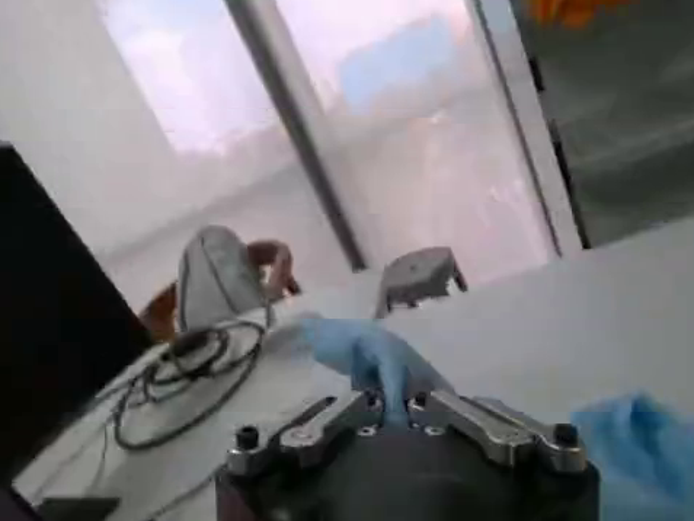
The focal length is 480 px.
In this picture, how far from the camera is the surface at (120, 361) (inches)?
25.2 inches
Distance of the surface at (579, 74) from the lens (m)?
1.286 metres
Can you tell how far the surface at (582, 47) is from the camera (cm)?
125.9 centimetres
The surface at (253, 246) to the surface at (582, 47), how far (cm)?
114.5 centimetres
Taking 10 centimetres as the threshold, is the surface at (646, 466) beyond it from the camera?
Yes
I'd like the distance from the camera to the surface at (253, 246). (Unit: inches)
64.7 inches
